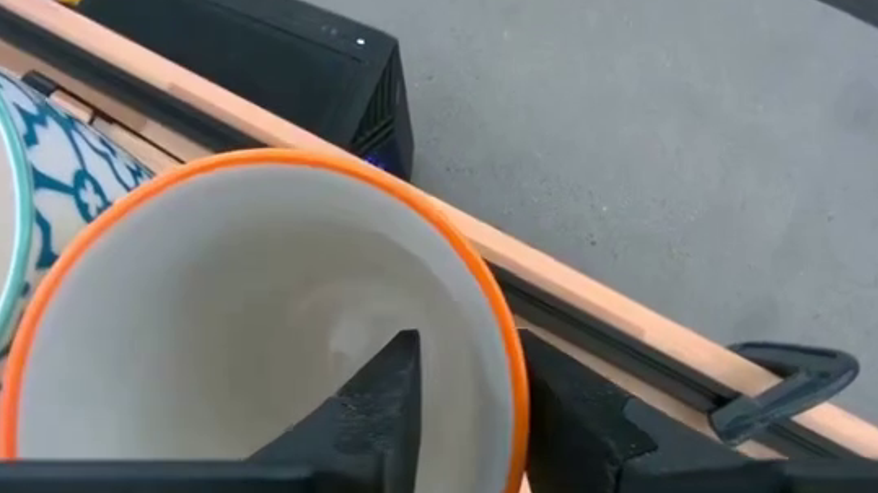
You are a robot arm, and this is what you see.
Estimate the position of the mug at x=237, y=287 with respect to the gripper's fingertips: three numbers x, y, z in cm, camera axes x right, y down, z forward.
[-5.4, -1.2, 1.8]
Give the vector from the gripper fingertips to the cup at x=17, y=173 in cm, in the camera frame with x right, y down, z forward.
[-7.9, -3.3, -2.0]
